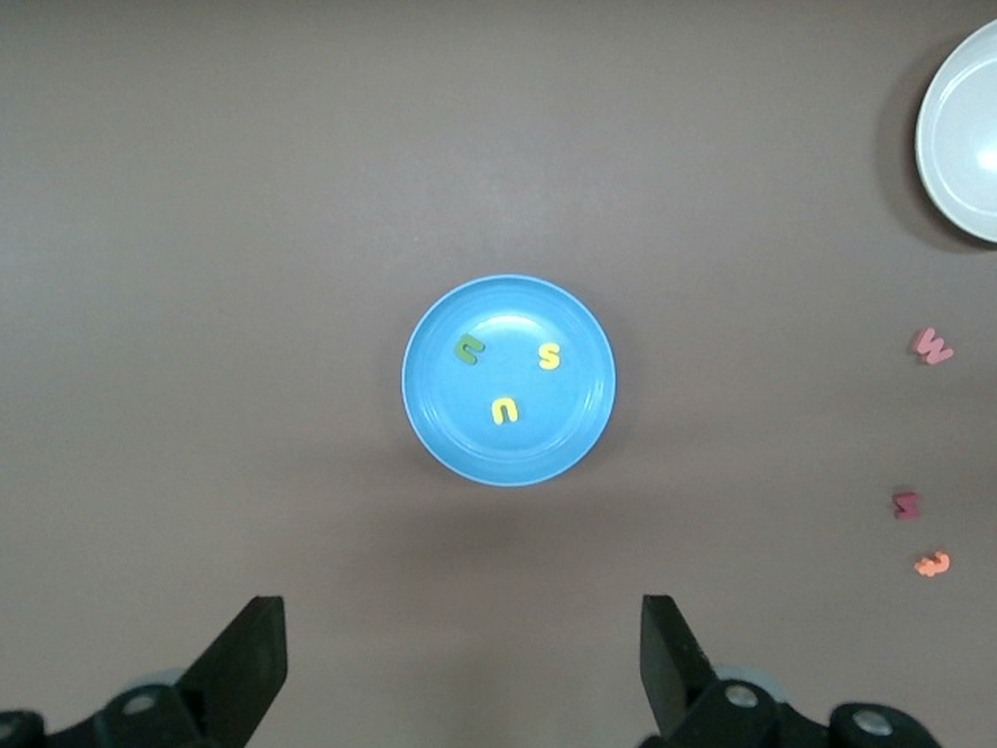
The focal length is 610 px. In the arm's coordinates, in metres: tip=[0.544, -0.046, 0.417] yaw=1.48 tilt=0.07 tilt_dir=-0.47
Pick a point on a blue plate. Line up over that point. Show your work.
Blue plate: at (507, 370)
Going straight down, the gripper lands at: (504, 379)
Offset right in the picture ≈ 0.003 m
Offset up in the picture ≈ 0.009 m
Picture right, in the arm's axes = (cos(yaw), sin(yaw)) = (cos(1.48), sin(1.48)) = (0.091, 0.996)
Picture up, in the arm's axes = (-sin(yaw), cos(yaw)) = (-0.996, 0.091)
Move = offset right · picture right + offset up · picture up = 0.003 · (0.091, 0.996) + 0.009 · (-0.996, 0.091) = (-0.009, 0.004) m
Goal = tip + move = (0.544, -0.046) + (-0.009, 0.004) = (0.535, -0.042) m
Length of the move = √((-0.009)² + 0.004²) = 0.010 m
Lined up before moving (within 0.02 m)? 0.010 < 0.02, so yes
